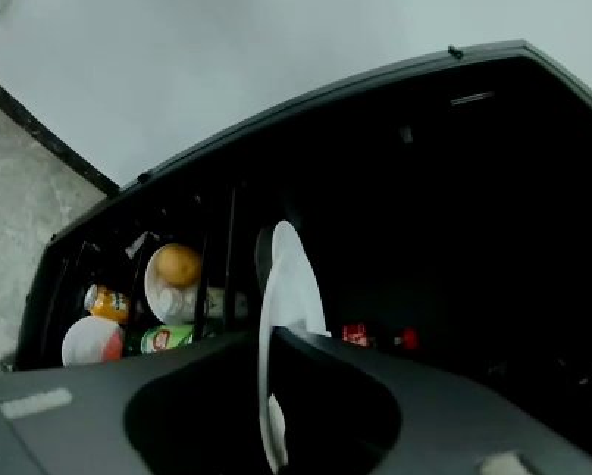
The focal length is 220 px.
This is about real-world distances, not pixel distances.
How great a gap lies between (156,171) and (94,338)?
1.235ft

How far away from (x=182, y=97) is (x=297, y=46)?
0.271m

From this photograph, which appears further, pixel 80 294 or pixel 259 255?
pixel 80 294

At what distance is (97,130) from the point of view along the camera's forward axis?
424mm

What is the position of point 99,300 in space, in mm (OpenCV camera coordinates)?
(-376, 128, 328)

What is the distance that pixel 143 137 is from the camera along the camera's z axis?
1.547ft

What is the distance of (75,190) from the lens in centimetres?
52.3

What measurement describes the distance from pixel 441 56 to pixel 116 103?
2.071 ft

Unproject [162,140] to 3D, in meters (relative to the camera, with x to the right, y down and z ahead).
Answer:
(-0.347, -0.254, 0.489)

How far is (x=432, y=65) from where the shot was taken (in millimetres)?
162

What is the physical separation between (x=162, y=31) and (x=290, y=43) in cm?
25.2

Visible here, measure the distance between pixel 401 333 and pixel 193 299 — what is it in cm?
31.2

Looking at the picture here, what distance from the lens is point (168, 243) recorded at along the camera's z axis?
36.3 cm

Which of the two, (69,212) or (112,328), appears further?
(69,212)

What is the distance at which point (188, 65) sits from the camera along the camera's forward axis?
348mm

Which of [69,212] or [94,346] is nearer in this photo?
[94,346]

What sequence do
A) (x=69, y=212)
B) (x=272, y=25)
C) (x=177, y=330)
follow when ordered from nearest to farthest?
(x=177, y=330)
(x=272, y=25)
(x=69, y=212)

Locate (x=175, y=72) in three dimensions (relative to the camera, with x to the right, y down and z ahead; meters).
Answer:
(-0.246, -0.345, 0.355)

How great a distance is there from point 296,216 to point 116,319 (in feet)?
1.367

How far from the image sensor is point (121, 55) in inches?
11.52

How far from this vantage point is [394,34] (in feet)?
1.059

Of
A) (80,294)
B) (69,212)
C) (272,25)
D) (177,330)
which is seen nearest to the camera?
(177,330)

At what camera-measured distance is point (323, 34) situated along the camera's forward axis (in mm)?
327
